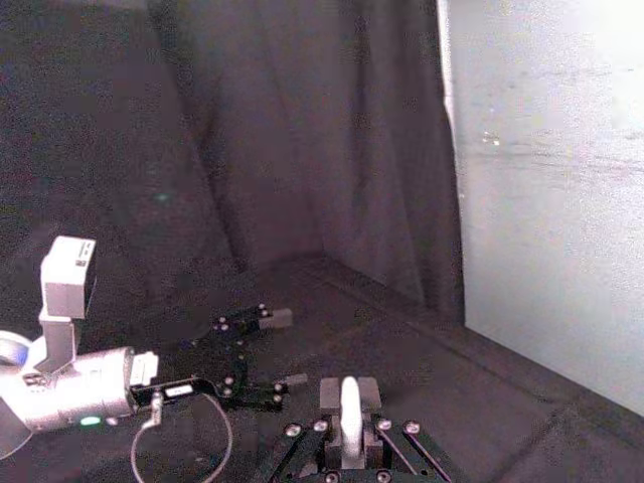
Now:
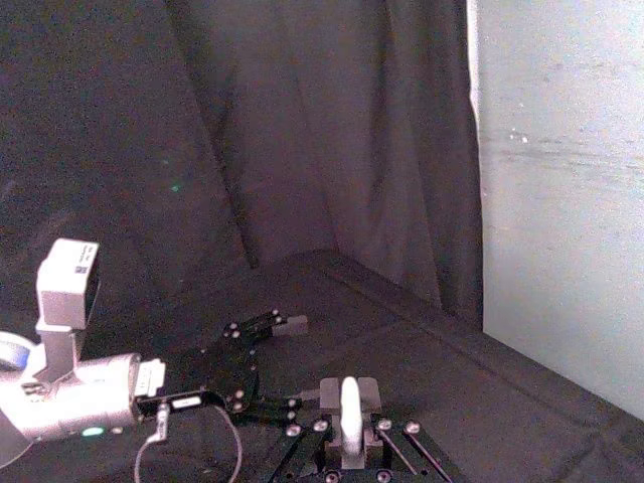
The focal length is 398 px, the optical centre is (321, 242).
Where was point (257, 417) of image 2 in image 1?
[245, 401]
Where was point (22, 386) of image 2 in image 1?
[23, 377]
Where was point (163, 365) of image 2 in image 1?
[156, 357]
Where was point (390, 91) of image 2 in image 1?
[369, 99]
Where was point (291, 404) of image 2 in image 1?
[277, 388]
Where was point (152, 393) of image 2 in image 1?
[146, 383]
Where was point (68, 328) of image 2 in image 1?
[69, 319]
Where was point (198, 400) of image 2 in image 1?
[190, 389]
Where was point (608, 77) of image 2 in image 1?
[566, 84]
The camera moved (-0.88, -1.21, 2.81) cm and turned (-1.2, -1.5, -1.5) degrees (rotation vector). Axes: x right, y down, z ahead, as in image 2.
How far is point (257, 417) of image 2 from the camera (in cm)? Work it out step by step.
Match in image 1: (245, 401)
Lens distortion: small
With the camera's turn undone = (245, 401) rotated by (1.2, 1.5, 1.5) degrees = (252, 389)
Disparity in y = 389 − 417 = -28 px
Pixels from centre = 389 − 242 = 147 px
Depth = (focal length × move down − pixels from centre × move ahead) / disparity = (398 × (-1.21) − 147 × 2.81) / (-28) = (-481.58 − 413.07) / (-28) = -894.65 / (-28) = 32.0 cm
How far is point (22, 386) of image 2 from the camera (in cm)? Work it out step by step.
Match in image 1: (23, 377)
Lens distortion: small
With the camera's turn undone = (23, 377) rotated by (1.2, 1.5, 1.5) degrees = (38, 358)
Disparity in y = 358 − 386 = -28 px
Pixels from centre = 358 − 242 = 116 px
Depth = (focal length × move down − pixels from centre × move ahead) / disparity = (398 × (-1.21) − 116 × 2.81) / (-28) = (-481.58 − 325.96) / (-28) = -807.54 / (-28) = 28.8 cm
